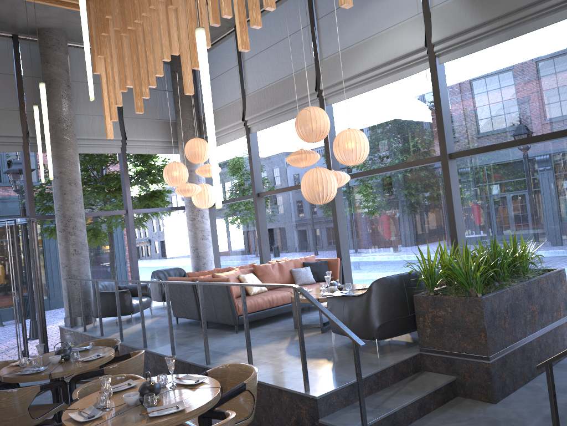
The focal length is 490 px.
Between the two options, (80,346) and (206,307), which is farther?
(206,307)

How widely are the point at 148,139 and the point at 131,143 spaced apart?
39 centimetres

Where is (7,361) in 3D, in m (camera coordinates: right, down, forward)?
(-3.05, 1.64, 5.43)

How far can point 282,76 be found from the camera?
28.5 ft

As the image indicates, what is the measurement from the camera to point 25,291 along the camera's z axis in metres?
16.3

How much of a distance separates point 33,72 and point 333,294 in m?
7.39

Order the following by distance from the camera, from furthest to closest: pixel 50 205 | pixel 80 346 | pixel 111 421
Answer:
pixel 50 205 → pixel 80 346 → pixel 111 421

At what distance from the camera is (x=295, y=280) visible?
299 inches

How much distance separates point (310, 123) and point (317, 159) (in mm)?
536

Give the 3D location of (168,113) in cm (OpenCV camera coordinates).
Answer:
(-253, -218, 1081)

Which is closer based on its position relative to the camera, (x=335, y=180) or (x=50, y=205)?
(x=335, y=180)

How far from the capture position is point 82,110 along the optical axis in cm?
961

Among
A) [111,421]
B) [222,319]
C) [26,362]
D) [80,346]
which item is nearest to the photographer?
[111,421]

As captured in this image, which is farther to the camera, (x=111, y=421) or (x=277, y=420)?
(x=277, y=420)

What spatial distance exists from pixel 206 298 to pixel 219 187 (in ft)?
14.4

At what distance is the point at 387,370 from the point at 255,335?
2.29 m

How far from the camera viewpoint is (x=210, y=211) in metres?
10.9

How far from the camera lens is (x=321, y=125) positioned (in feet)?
20.8

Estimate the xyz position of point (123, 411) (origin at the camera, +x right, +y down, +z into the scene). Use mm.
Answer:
(-1083, 1337, 3316)

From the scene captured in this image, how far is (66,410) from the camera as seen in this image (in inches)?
136

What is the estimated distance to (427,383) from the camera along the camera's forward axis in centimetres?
434

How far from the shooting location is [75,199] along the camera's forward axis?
8.84 m

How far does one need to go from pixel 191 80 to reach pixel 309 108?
1527 millimetres
